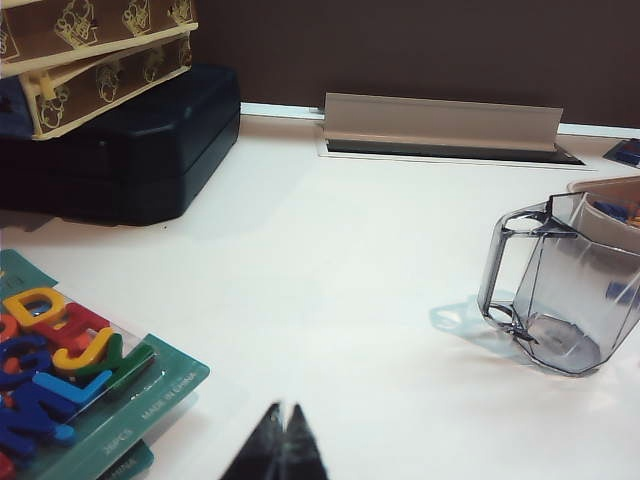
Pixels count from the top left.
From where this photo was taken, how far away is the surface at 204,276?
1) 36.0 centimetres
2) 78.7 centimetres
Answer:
1
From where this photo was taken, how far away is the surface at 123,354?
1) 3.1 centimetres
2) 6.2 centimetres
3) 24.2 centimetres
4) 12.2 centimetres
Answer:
3
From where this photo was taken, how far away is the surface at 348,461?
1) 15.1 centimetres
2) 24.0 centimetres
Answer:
2
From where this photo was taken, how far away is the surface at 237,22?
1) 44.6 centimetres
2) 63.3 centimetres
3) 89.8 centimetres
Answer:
2
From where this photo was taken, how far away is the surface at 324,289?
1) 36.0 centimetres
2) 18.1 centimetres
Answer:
1
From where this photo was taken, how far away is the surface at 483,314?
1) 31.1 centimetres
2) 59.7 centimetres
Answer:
1
